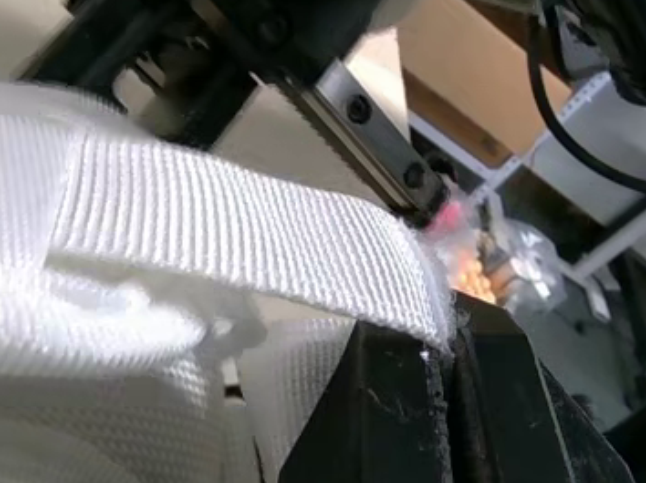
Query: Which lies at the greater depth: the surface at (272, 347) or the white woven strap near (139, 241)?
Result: surface at (272, 347)
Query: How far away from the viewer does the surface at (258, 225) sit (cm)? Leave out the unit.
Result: 7.3
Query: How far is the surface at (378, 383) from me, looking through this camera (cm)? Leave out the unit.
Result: 7.0
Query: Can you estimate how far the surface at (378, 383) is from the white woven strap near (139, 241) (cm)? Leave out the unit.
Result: 2.7
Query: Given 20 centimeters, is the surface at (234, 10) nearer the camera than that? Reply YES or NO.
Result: YES
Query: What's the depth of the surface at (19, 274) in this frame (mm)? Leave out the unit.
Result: 64
